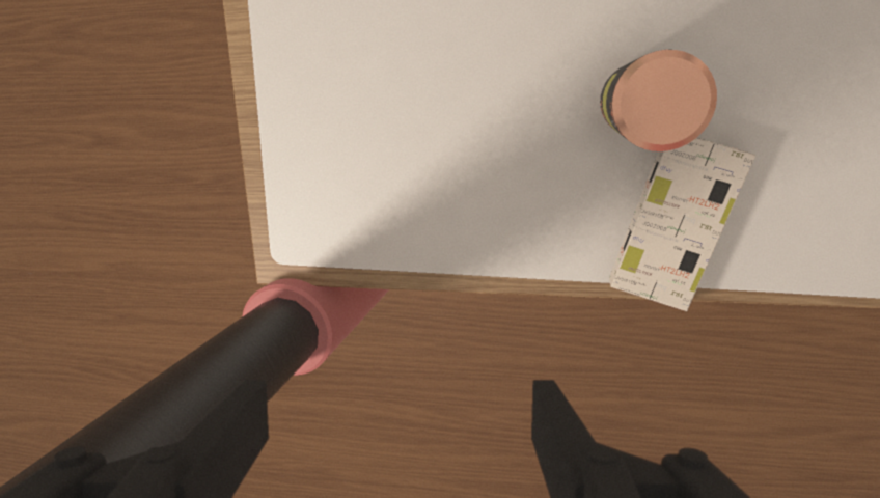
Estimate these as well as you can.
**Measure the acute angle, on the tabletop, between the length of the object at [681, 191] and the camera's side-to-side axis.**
75 deg

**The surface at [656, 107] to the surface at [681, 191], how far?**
0.131 m

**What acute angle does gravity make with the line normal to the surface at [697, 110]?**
0 deg

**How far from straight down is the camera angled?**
19 deg

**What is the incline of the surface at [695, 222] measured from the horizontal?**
0 deg

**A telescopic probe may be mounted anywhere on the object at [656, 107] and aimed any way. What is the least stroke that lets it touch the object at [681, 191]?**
0.005 m

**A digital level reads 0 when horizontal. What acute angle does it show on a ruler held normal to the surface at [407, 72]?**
90 deg

